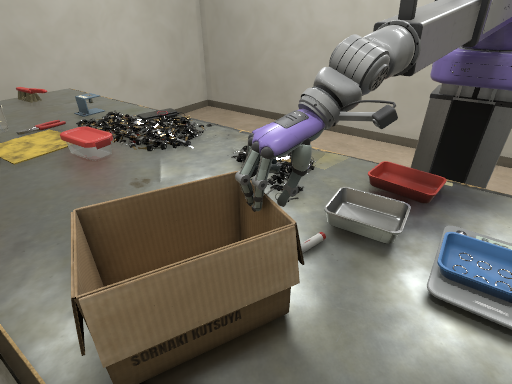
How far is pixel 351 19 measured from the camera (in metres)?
2.879

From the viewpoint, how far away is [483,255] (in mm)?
544

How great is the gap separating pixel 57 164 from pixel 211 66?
11.616ft

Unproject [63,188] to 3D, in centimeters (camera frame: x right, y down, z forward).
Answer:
(-51.0, -0.9, 80.9)

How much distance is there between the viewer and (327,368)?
39.8 centimetres

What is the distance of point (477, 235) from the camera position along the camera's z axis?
602 millimetres

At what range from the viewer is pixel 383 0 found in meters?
2.671

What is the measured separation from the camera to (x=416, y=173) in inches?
31.99

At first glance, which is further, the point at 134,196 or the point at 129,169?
the point at 129,169

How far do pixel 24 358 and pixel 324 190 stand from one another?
2.168 ft

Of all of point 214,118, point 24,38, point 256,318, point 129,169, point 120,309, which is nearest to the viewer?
point 120,309

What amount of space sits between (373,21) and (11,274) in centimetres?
318.6

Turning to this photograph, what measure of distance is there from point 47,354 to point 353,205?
2.059 ft

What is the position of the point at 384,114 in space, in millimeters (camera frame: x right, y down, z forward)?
(159, -96, 378)

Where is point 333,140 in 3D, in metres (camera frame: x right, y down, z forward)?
(0.817, -0.543, 3.222)

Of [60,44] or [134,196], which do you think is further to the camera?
[60,44]

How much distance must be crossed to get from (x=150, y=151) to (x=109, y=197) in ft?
0.959

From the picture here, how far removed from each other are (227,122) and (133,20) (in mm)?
1435

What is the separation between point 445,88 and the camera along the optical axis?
3.567ft

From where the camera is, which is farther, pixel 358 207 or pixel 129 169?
pixel 129 169

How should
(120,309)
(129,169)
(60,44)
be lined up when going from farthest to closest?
(60,44), (129,169), (120,309)

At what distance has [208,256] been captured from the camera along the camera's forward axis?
33.6 cm

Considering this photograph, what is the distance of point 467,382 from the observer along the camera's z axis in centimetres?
38.2
